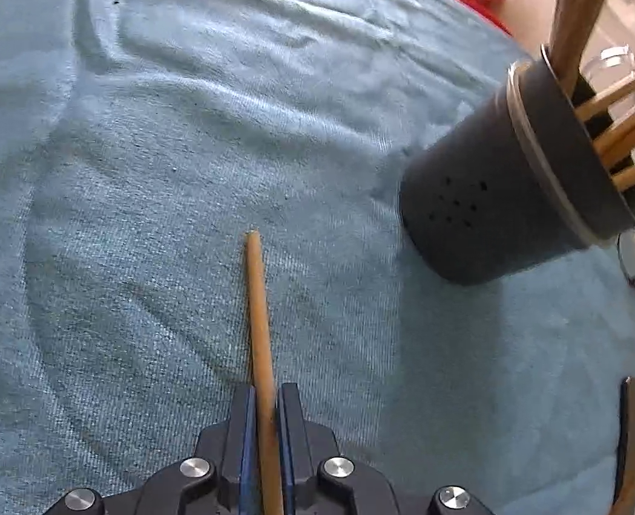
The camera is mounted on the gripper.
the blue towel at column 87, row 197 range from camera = 4.7 inches
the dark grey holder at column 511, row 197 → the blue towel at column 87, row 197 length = 6.2 inches
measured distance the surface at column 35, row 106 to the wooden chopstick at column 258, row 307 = 5.3 inches
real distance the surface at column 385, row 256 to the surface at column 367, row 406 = 2.6 inches
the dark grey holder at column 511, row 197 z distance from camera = 4.9 inches
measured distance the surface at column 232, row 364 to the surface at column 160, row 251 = 1.9 inches
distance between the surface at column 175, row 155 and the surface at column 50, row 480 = 5.2 inches
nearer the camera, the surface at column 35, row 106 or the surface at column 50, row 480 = the surface at column 50, row 480
